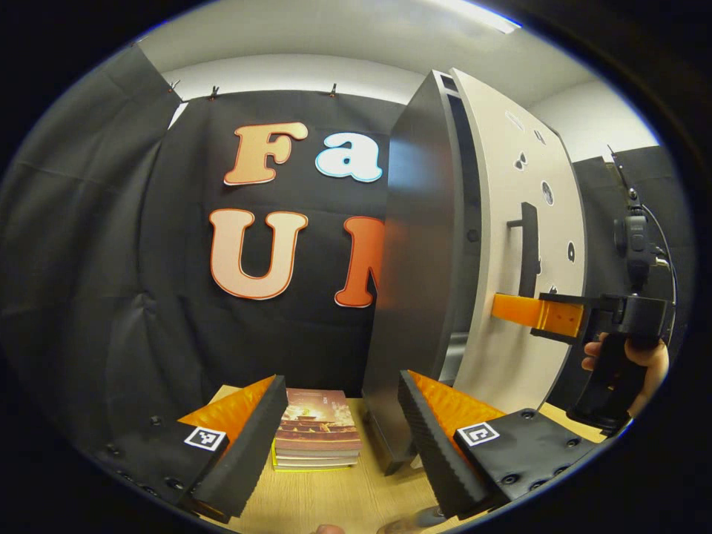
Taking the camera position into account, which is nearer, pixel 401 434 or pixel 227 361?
pixel 401 434

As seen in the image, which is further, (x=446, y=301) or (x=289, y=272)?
(x=289, y=272)

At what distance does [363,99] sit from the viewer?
0.764 meters

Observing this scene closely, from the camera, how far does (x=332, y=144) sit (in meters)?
0.737

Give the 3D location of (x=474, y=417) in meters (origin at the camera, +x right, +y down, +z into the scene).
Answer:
(0.057, 0.080, 0.081)

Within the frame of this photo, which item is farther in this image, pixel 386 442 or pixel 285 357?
pixel 285 357

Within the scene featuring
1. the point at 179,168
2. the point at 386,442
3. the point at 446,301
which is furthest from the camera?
the point at 179,168

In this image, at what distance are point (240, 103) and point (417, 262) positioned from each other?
0.998 meters

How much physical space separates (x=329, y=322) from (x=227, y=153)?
0.753 meters

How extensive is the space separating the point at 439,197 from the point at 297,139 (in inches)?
25.52

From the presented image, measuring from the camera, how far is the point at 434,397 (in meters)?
0.109

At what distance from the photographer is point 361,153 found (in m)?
0.748

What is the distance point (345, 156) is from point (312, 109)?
0.303 m

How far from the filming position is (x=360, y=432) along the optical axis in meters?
0.514

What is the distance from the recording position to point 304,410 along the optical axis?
1.482ft

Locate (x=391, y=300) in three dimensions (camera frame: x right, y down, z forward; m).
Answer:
(0.075, 0.080, 0.493)

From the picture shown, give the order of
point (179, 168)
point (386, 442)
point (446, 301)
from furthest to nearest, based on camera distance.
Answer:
point (179, 168) > point (386, 442) > point (446, 301)

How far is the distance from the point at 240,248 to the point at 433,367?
640mm

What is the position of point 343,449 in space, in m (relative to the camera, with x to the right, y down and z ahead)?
(-0.017, 0.393, 0.328)

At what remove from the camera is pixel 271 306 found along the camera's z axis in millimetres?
685

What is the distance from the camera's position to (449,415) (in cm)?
8.7

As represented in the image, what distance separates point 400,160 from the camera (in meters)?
0.519

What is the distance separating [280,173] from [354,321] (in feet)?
1.905
